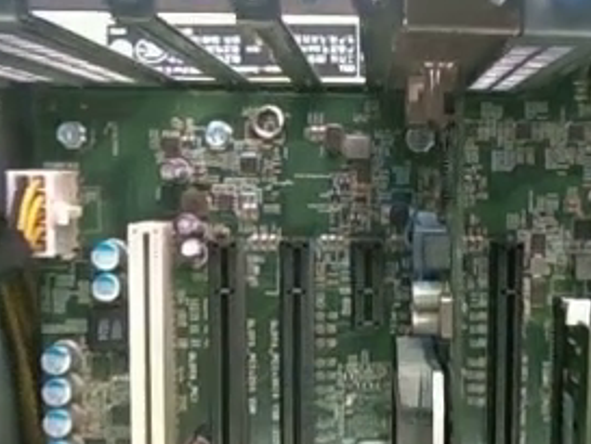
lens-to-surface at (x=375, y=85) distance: 24.4 centimeters.
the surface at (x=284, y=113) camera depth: 25.3 centimeters.
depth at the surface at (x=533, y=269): 24.7 centimeters.
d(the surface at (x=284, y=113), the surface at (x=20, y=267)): 8.3 centimeters.
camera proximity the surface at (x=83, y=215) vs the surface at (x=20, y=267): The surface at (x=20, y=267).
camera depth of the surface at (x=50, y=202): 23.7 centimeters.
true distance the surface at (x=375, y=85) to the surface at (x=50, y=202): 9.3 centimeters.
